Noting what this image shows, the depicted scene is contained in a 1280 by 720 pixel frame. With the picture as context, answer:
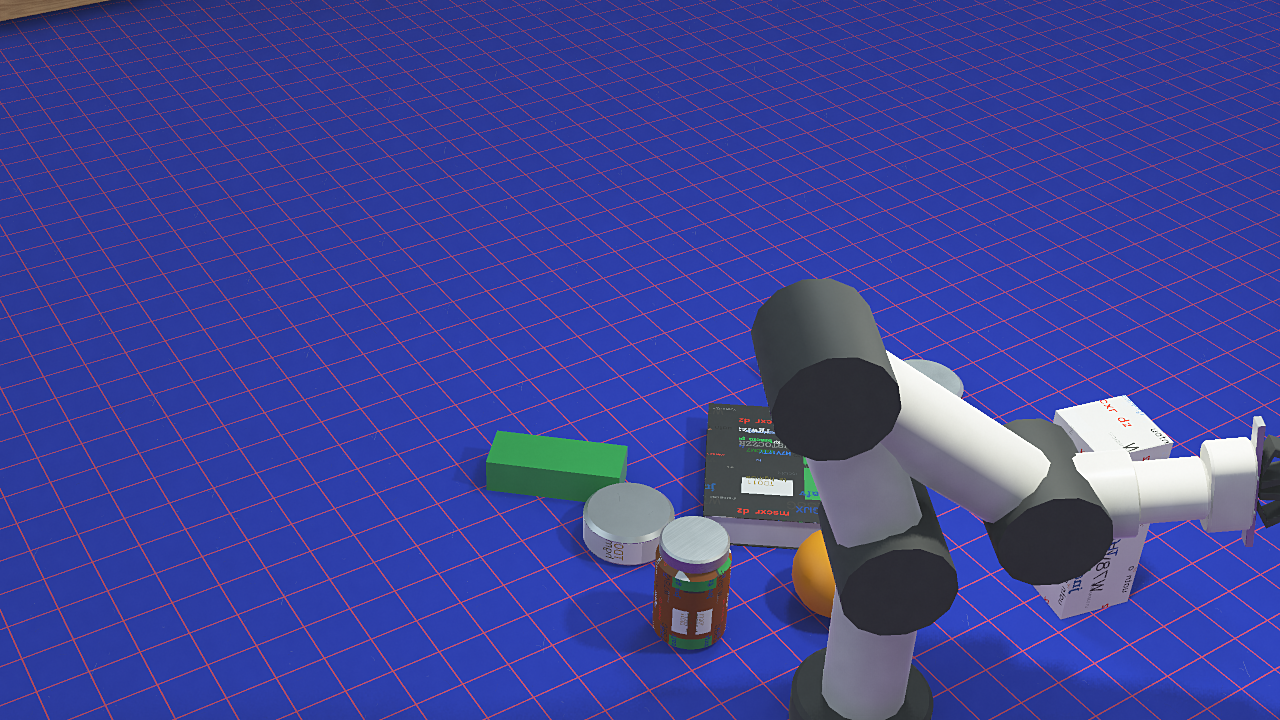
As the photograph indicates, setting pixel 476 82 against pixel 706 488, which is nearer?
pixel 706 488

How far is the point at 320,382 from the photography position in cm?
168.2

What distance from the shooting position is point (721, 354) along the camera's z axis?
1.75 m

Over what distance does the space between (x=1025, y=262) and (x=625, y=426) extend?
0.59 meters

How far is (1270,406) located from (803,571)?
63.0 centimetres

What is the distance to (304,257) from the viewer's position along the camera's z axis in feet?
6.17

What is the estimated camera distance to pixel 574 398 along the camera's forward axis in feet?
5.49

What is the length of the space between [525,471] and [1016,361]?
0.58 metres

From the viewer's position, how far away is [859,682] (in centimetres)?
125.3

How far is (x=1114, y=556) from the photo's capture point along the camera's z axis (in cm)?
140.3

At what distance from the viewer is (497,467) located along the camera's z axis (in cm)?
153.0

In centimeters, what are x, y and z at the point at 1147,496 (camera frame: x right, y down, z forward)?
(38.3, 10.3, 120.1)

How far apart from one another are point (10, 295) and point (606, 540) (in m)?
0.80

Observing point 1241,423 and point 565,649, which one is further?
point 1241,423

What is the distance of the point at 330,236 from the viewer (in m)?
1.92

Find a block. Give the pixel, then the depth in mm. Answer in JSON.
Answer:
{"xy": [553, 466], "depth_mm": 1526}

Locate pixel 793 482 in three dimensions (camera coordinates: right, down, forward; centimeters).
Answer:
(14.6, 11.7, 151.8)

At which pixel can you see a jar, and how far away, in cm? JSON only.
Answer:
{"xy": [691, 582], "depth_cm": 133.0}
